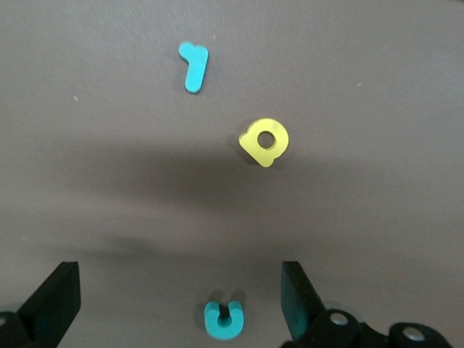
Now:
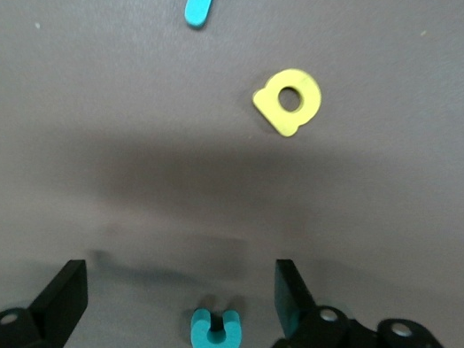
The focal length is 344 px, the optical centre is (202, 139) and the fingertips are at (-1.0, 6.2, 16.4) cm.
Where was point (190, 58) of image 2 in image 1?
[190, 112]
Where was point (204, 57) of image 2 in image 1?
[200, 111]
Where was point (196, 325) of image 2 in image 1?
[208, 314]
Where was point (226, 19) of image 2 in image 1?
[216, 86]
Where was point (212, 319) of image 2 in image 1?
[220, 308]
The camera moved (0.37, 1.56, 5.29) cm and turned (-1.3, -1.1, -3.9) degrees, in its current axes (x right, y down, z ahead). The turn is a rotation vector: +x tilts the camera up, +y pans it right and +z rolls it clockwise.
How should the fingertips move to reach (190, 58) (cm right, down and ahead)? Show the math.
In image 1: (190, 112)
Lens distortion: small
Corrected for the turn = (190, 112) rotated by (1.3, 1.1, 3.9) degrees = (199, 104)
Disparity in y = 104 − 58 = 46 px
Pixels from centre = 104 − 139 = -35 px
Depth = (focal length × move down − pixels from centre × move ahead) / disparity = (344 × 1.56 − (-35) × 5.29) / 46 = (536.64 − (-185.15)) / 46 = 721.79 / 46 = 15.7 cm
Right of the camera = (x − centre x) × depth / focal length = (190 − 202) × 15.7 / 344 = -0.5 cm
Down from the camera = (y − centre y) × depth / focal length = (58 − 139) × 15.7 / 344 = -3.7 cm
From the fingertips = (right, down, depth) − fingertips = (-0.5, -3.7, 15.7) − (-1.0, 6.2, 16.4) = (0.5, -9.9, -0.7) cm
If I closed now, would that point be between the fingertips? no
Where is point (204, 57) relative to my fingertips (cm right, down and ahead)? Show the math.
In image 1: (200, 111)
Lens distortion: small
Corrected for the turn = (200, 111) rotated by (1.3, 1.1, 3.9) degrees = (209, 103)
Disparity in y = 103 − 57 = 46 px
Pixels from centre = 103 − 139 = -36 px
Depth = (focal length × move down − pixels from centre × move ahead) / disparity = (344 × 1.56 − (-36) × 5.29) / 46 = (536.64 − (-190.44)) / 46 = 727.08 / 46 = 15.8 cm
Right of the camera = (x − centre x) × depth / focal length = (204 − 202) × 15.8 / 344 = 0.1 cm
Down from the camera = (y − centre y) × depth / focal length = (57 − 139) × 15.8 / 344 = -3.8 cm
From the fingertips = (right, down, depth) − fingertips = (0.1, -3.8, 15.8) − (-1.0, 6.2, 16.4) = (1.1, -10.0, -0.6) cm
If I closed now, would that point be between the fingertips? no
